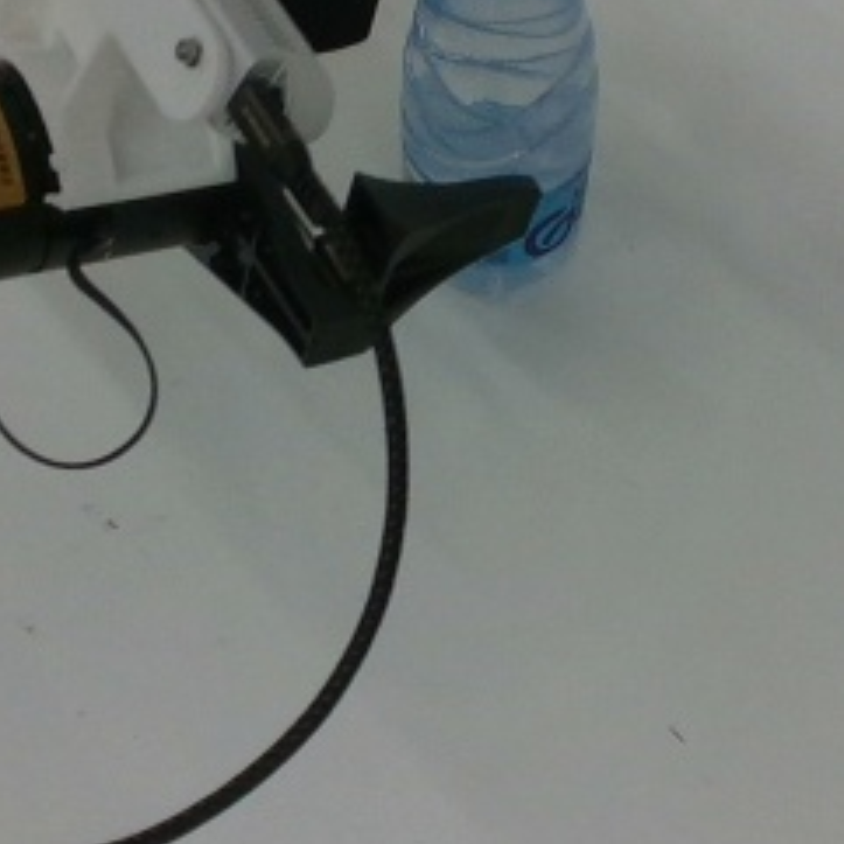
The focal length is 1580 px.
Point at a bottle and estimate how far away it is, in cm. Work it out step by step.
Position in the image: (502, 75)
Endpoints: (400, 70), (597, 70)
Size in pixels = 597 - 400 = 197 px
Actual size ≈ 6.3 cm
Depth = focal length × actual size / size in pixels = 1580 × 6.3 / 197 = 50.5 cm
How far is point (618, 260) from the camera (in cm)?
58.1
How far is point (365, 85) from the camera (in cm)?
61.8
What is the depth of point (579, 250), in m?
0.583
